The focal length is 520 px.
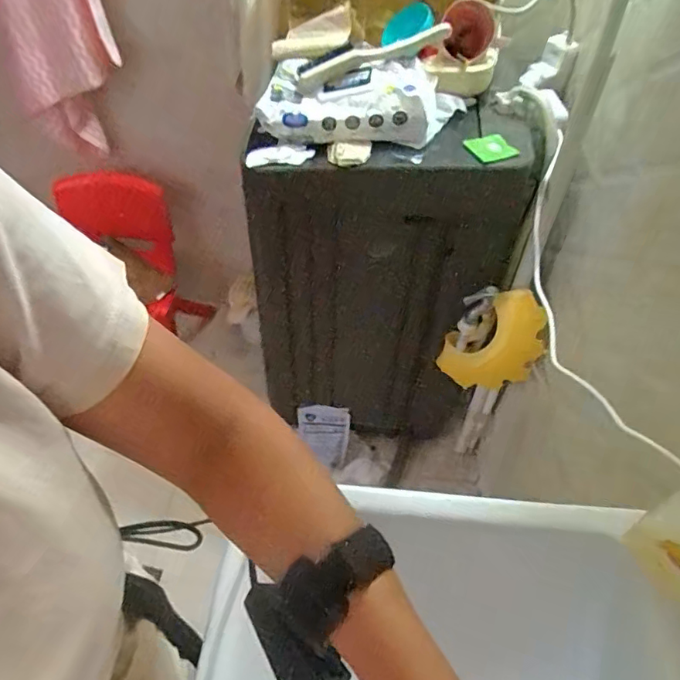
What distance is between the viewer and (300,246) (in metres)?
1.001

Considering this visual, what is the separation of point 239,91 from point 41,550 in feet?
3.851

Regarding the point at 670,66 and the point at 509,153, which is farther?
the point at 509,153

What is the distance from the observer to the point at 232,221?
1419 mm

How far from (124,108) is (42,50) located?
0.661 feet

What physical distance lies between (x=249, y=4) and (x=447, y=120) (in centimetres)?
48.9

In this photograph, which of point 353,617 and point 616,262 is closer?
point 353,617

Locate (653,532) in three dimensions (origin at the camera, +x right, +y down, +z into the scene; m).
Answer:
(0.244, 0.149, 0.408)

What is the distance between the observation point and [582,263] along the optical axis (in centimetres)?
86.4

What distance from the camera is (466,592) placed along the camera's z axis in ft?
1.615

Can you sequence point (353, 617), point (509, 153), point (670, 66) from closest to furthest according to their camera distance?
1. point (353, 617)
2. point (670, 66)
3. point (509, 153)

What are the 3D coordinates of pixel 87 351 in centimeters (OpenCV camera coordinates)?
(-11.1, 0.5, 23.1)

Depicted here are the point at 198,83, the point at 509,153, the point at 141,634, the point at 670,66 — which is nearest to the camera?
the point at 141,634

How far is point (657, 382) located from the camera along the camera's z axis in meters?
0.608

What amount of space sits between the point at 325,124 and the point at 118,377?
2.298 feet

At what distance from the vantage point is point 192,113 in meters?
1.252

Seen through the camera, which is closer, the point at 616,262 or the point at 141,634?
the point at 141,634

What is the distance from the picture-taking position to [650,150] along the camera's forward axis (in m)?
0.693

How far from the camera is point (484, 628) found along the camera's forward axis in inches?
18.74

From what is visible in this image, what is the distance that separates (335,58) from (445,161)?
0.780 ft

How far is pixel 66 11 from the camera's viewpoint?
1.034 m

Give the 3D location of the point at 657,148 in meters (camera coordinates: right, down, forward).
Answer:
(0.408, -0.245, 0.672)

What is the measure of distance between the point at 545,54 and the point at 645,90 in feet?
1.091
